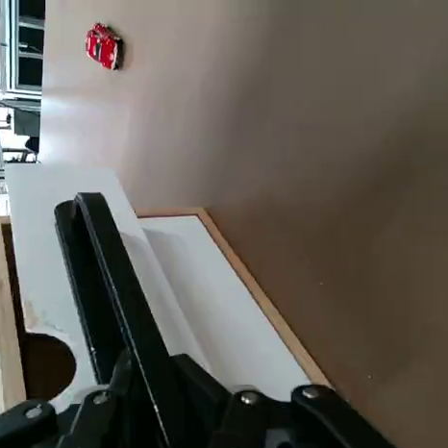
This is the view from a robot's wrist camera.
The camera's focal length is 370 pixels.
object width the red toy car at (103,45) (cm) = 7.5
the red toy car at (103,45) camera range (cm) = 57.5
